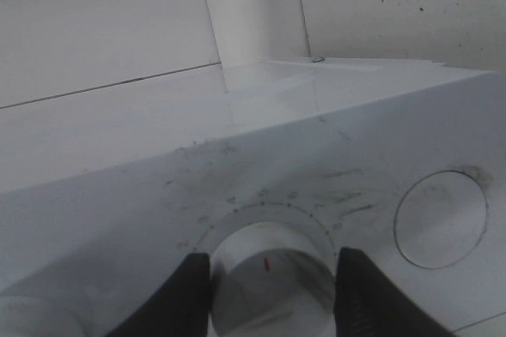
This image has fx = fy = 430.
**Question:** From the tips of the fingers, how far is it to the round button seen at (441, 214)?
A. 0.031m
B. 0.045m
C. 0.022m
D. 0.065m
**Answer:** D. 0.065m

